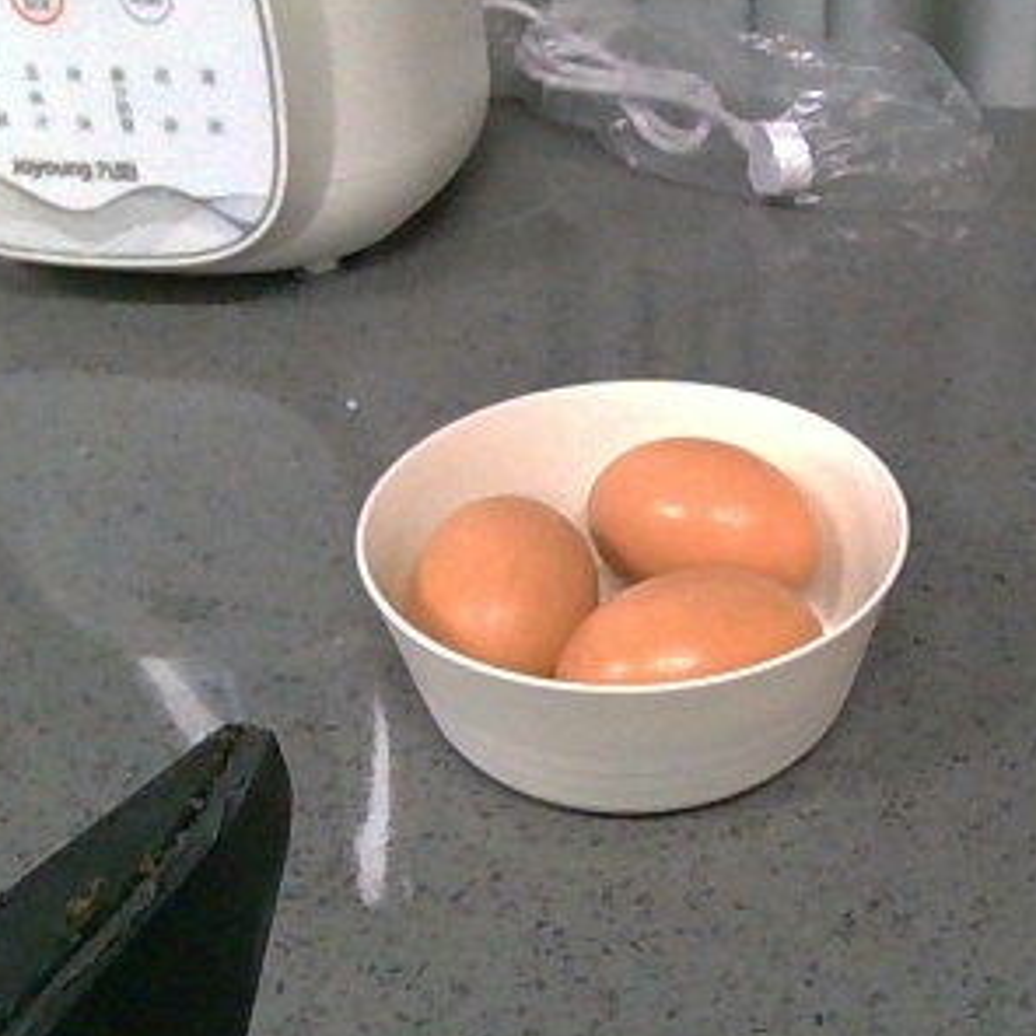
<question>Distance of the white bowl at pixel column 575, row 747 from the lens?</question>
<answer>26.9 centimeters.</answer>
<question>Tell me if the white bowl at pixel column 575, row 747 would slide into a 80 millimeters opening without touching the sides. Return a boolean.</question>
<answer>false</answer>
